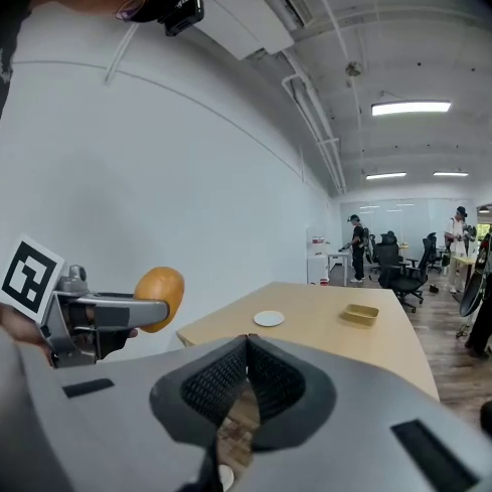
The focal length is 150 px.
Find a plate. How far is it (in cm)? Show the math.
Position in the image: (270, 319)
Endpoints: (254, 318), (284, 318)
Apparent span = 284 - 254 = 30 px
Actual span ≈ 15.1 cm
Distance from the camera = focal length · actual span / apparent span = 150 · 15.1 / 30 = 75.5 cm
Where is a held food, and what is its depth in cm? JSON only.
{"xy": [158, 295], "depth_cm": 16.1}
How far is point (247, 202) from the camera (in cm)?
111.8
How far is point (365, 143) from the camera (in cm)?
281.3
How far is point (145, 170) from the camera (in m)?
0.535
